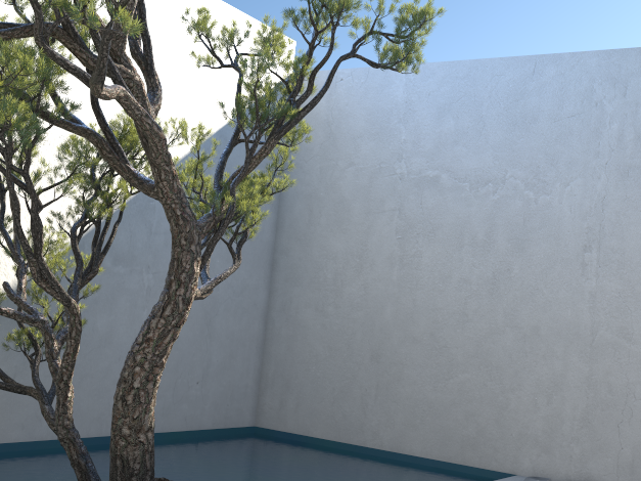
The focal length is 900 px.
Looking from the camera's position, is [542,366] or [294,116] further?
[542,366]

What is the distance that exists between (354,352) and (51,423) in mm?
2874

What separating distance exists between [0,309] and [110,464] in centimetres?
83

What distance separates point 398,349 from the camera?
6.29m

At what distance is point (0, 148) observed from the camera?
3.19m

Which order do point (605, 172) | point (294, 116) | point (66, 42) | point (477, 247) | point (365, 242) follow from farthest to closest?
point (365, 242), point (477, 247), point (605, 172), point (294, 116), point (66, 42)

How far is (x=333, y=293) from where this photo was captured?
6.66 m

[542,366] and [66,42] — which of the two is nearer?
[66,42]

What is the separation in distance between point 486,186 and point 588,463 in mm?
1919

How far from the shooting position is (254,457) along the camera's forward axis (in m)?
5.67

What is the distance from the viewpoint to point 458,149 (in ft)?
20.5

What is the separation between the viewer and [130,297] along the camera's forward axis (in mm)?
5799

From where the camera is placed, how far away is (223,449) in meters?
5.89

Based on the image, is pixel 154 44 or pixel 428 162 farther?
pixel 428 162

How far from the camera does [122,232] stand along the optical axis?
5.73 m

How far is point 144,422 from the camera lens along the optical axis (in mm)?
3518

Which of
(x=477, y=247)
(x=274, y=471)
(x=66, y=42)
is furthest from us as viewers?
(x=477, y=247)

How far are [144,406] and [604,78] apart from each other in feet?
12.2

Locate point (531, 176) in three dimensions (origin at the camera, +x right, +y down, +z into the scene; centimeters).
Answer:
(138, -42, 592)

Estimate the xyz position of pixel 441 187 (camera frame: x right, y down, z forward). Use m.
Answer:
(0.84, -0.36, 6.27)

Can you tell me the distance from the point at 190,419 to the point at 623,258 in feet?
10.2

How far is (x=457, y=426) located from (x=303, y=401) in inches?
49.9

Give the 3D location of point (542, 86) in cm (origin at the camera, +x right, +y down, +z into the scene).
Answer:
(146, -101, 595)
